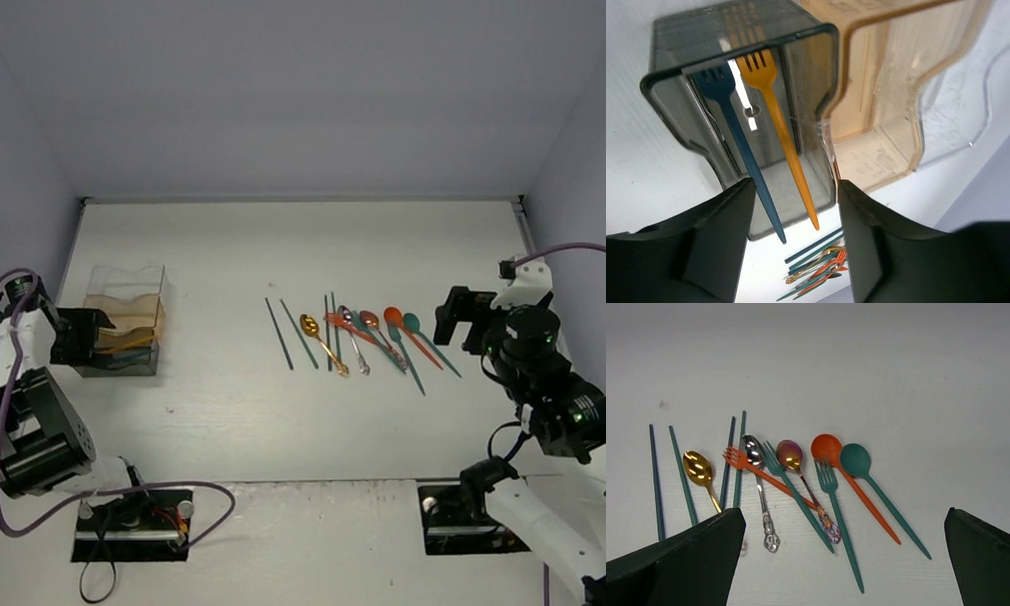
Of the orange spoon at pixel <827, 447> and the gold spoon at pixel <699, 468>, the manipulator's fingertips sit nearer to the orange spoon.
The remaining forward travel before the fingers are even with the teal spoon at pixel <858, 460> is 8.7 inches.
The side of the gripper that the orange fork at pixel <756, 468> is on is the left.
